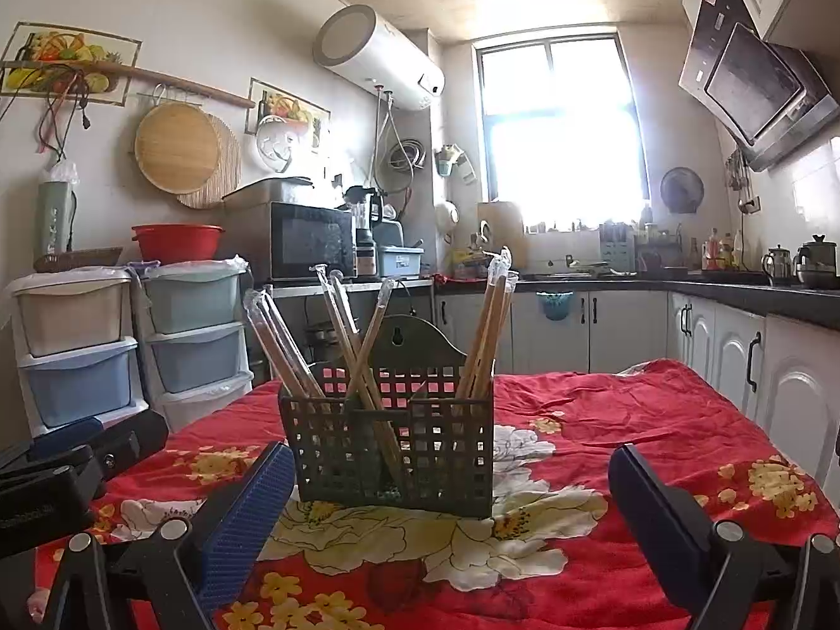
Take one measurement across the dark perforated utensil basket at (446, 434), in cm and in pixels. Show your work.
Physical size ≈ 16.6 cm
Edge pixels: (384, 504), (388, 316)
Size in pixels = √((388 - 384)² + (504 - 316)²) = 188 px
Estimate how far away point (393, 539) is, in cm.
25.6
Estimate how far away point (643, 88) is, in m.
2.00
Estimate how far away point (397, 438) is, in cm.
28.9
